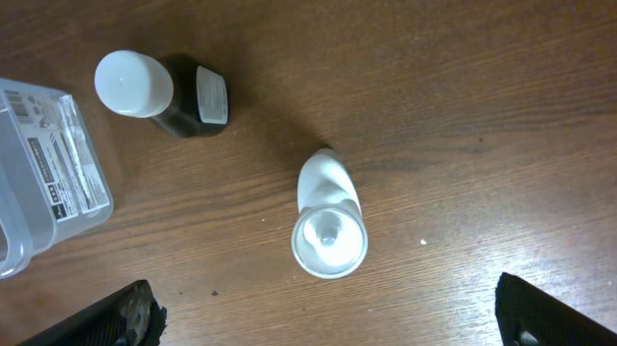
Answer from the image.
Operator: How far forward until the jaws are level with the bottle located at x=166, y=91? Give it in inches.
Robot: It's 3.8 inches.
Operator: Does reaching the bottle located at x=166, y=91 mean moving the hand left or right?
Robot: Looks like left.
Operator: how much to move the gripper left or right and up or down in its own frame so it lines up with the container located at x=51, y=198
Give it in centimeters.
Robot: To line the gripper up with the container located at x=51, y=198 in its own frame, it should move 17.2 centimeters left and 3.1 centimeters down.
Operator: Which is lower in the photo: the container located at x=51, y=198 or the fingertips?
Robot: In the photo, the fingertips appear lower than the container located at x=51, y=198.
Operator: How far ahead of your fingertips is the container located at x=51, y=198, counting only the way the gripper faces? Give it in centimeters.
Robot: Around 11.7 centimeters forward.
